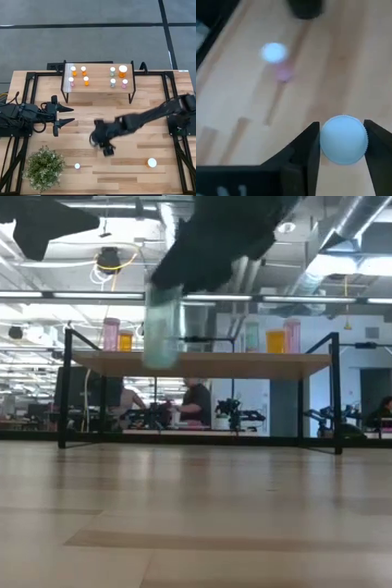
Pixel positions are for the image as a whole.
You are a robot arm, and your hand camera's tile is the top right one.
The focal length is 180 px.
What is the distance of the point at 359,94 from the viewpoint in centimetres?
23.9

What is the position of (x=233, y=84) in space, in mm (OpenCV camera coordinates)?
(-87, -20, 280)

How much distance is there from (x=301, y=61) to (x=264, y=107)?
87mm

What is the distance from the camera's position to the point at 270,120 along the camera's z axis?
24.9cm

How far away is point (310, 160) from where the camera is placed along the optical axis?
0.07 meters

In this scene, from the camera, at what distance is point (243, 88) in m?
0.28

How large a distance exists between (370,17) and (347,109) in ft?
0.56

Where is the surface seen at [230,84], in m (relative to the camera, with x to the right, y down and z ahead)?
(-0.092, -0.021, 0.281)

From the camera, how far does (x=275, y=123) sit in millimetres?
246

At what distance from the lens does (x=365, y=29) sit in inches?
10.87

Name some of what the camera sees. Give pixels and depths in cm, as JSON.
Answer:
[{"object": "white cap", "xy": [343, 139], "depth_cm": 8.8}]

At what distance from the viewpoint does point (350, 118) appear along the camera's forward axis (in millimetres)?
91

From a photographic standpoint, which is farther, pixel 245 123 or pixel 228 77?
pixel 228 77

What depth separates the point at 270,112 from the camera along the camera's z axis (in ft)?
0.83

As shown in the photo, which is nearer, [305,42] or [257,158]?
[257,158]

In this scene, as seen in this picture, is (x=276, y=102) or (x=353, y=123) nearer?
(x=353, y=123)

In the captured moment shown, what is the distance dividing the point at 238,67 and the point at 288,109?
10.7 centimetres
